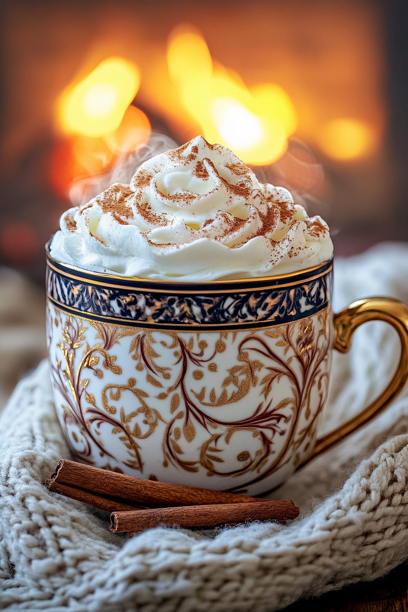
the cinnamon stick at (138,488) distance to camera - 285 millimeters
measured depth of the mug rim at (187,283) - 267 millimeters
camera depth of the mug body - 275 millimeters
the whipped cream swirl depth - 284 millimeters
the surface at (233,211) range from camera - 291 millimeters
estimated depth of the surface at (161,455) - 286 millimeters
